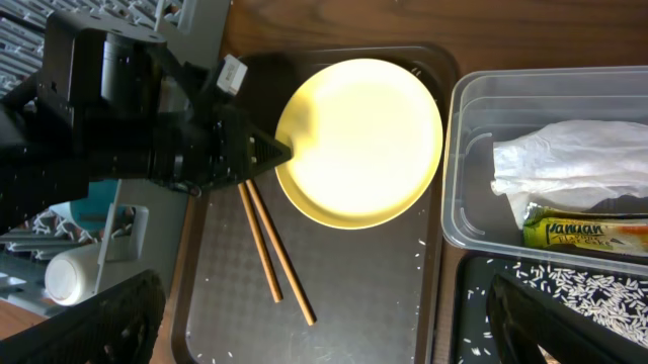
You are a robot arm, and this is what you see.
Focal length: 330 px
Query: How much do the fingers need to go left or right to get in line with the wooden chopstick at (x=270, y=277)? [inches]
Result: left: 2.3 inches
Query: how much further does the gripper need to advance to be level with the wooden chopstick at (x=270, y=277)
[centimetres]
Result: 22.3 centimetres
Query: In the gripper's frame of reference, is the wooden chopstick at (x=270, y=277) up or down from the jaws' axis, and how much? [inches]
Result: down: 7.3 inches
